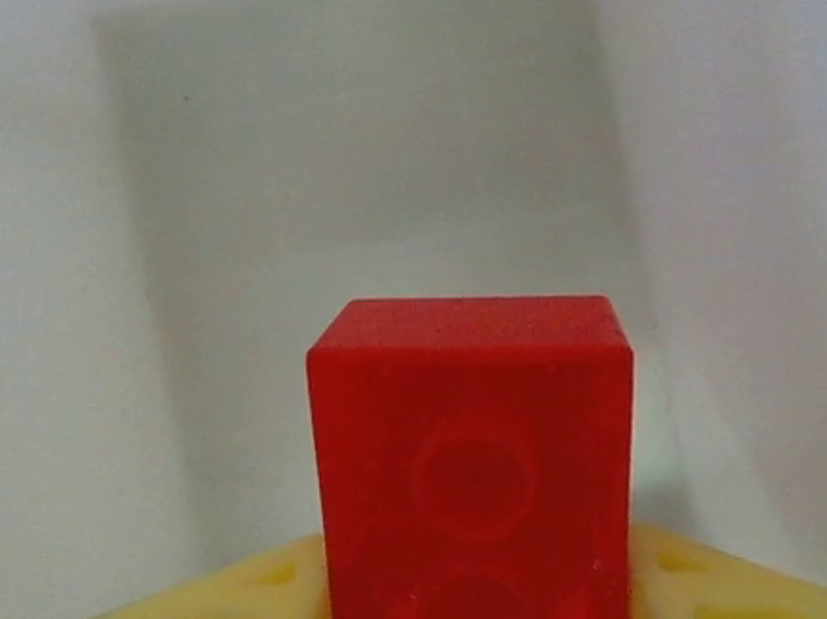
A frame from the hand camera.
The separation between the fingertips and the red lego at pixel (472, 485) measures 2.4 centimeters.
